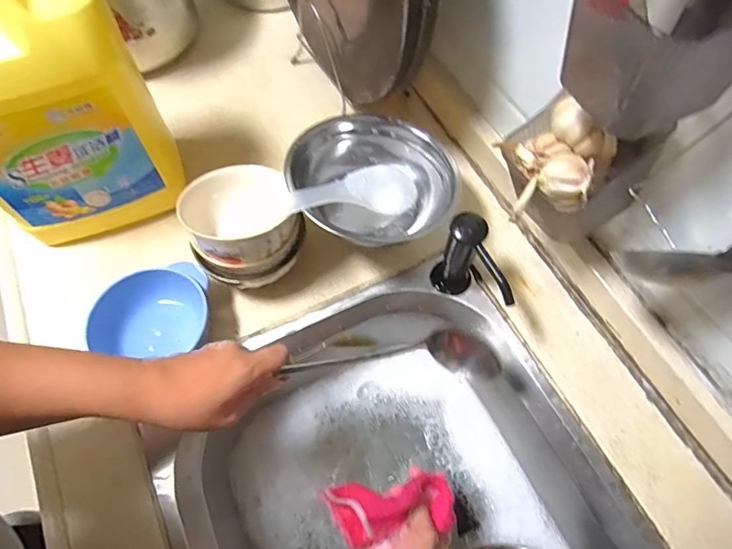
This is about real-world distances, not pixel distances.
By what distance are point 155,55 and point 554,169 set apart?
1.915 feet

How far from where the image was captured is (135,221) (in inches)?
23.18

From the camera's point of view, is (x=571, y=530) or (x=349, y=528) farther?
(x=571, y=530)

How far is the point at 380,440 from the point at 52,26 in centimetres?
53.9

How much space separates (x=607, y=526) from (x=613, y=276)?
0.243 meters

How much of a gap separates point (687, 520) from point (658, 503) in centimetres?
2.8

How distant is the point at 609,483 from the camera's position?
465 mm

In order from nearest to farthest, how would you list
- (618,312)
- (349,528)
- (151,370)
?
(151,370) < (349,528) < (618,312)

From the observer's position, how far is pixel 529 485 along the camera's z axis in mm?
581

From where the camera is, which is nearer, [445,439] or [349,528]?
[349,528]

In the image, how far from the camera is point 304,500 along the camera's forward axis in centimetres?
57.2

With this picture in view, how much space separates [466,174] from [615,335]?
26.1cm

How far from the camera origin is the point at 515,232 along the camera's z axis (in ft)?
1.937

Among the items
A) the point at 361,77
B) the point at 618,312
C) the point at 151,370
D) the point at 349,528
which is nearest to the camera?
the point at 151,370

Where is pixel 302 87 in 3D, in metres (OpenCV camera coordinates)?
(-0.097, -0.284, 0.734)

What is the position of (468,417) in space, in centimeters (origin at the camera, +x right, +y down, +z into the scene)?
(12.9, 18.1, 61.3)

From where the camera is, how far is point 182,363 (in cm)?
38.5

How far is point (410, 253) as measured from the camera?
0.575m

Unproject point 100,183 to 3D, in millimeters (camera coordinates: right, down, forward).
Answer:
(-280, -96, 512)

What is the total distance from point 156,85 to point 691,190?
2.220 feet

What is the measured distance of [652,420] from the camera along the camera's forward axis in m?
0.492

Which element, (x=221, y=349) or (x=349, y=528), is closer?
(x=221, y=349)

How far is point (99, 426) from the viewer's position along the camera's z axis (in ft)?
1.542
